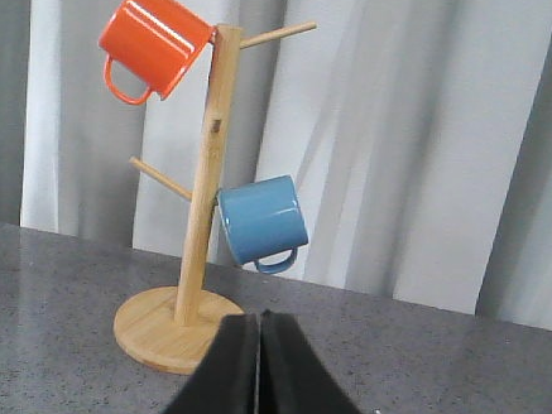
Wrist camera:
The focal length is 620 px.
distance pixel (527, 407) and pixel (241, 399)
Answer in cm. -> Around 58.3 centimeters.
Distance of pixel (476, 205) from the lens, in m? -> Around 0.684 meters.
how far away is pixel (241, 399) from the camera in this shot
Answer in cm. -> Around 8.3 centimeters.
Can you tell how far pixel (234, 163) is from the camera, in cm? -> Around 72.8 centimeters.
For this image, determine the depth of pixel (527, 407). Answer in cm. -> Around 59.0 centimeters.
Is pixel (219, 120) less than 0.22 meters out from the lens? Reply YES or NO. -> NO.
